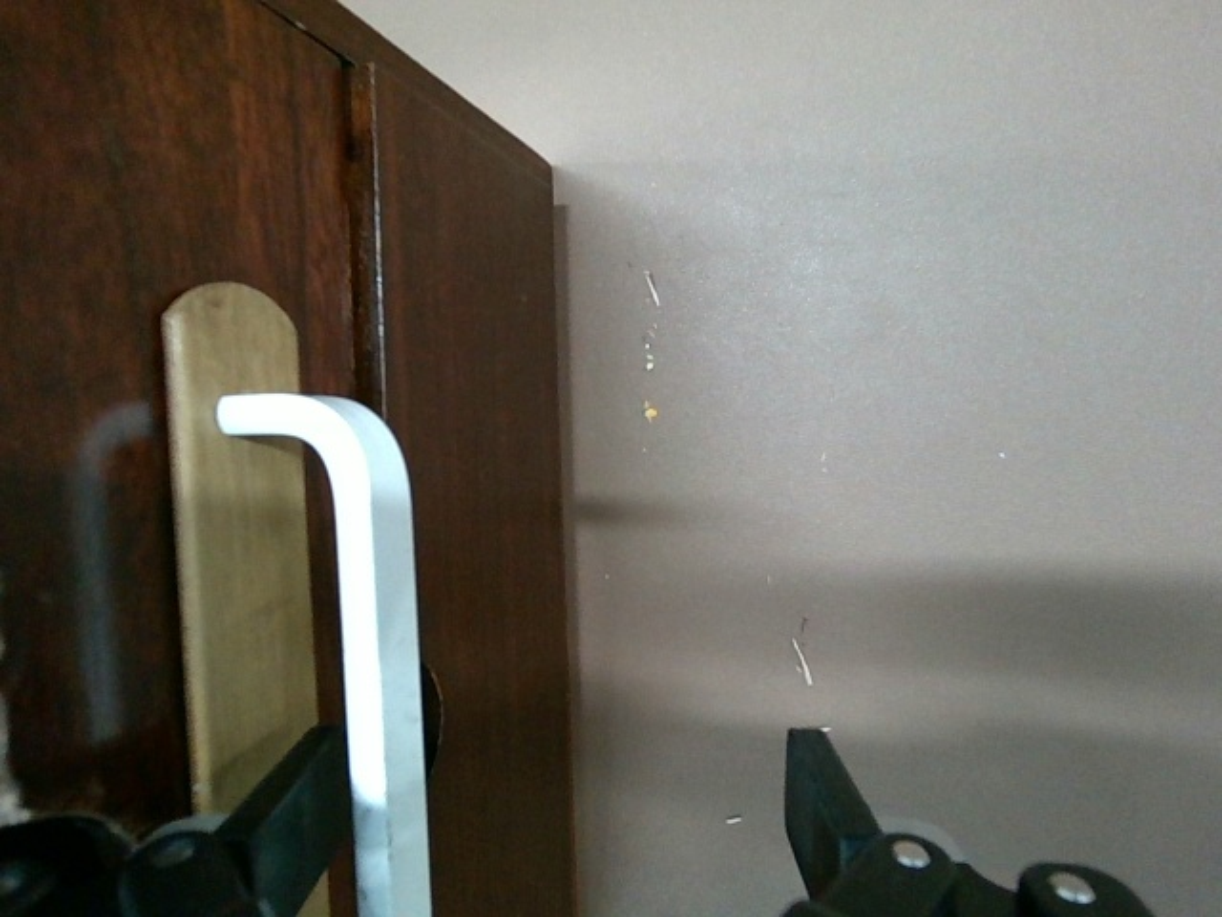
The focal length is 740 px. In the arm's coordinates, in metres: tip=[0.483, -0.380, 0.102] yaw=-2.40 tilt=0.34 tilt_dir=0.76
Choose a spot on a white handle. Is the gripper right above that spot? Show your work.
White handle: at (350, 438)
Spot straight below the gripper: (693, 608)
Offset right in the image ≈ -0.020 m
Offset up in the image ≈ 0.071 m
Image right, in the arm's axes = (cos(yaw), sin(yaw)) = (cos(-2.40), sin(-2.40)) = (-0.737, -0.675)
Image up, in the arm's axes = (-sin(yaw), cos(yaw)) = (0.675, -0.737)
Move = offset right × image right + offset up × image up = -0.020 × (-0.737, -0.675) + 0.071 × (0.675, -0.737) = (0.063, -0.039) m
New position = tip + move = (0.483, -0.380) + (0.063, -0.039) = (0.546, -0.419) m
Distance to move = √(0.063² + (-0.039)²) = 0.074 m
Lined up (within 0.02 m)? 0.074 ≥ 0.02, so no
